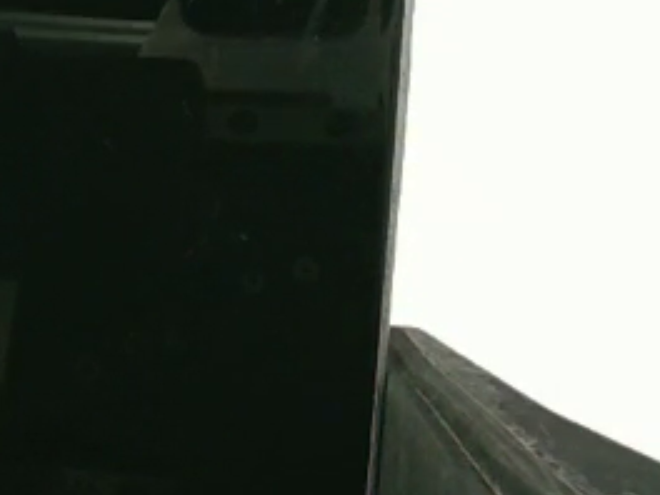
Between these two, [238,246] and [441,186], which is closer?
[238,246]

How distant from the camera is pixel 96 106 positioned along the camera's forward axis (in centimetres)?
11.8

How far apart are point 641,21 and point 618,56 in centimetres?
2.2

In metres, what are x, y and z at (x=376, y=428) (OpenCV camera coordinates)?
(0.005, 0.022, 0.133)

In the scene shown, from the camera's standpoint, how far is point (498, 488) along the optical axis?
4.05 inches

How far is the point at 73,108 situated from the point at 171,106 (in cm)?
1.1

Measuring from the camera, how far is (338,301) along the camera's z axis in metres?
0.127

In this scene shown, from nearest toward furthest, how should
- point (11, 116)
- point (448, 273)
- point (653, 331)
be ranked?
point (11, 116), point (653, 331), point (448, 273)

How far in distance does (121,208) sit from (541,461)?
0.052 m

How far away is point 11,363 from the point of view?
126mm

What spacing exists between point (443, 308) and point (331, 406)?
386 millimetres

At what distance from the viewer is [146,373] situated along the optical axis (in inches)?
5.04

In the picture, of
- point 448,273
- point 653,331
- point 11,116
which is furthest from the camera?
point 448,273

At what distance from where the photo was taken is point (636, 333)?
1.586 feet

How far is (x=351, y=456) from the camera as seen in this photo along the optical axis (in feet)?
0.434

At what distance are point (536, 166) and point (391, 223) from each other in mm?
419

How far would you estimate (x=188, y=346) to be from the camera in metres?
0.128

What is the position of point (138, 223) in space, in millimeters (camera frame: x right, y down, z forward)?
(-22, -3, 123)

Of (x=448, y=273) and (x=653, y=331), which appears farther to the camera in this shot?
(x=448, y=273)

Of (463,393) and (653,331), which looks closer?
(463,393)

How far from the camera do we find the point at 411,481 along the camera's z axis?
127mm

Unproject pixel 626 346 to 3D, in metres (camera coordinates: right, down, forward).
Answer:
(0.120, 0.041, 0.483)

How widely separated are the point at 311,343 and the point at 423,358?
14 millimetres
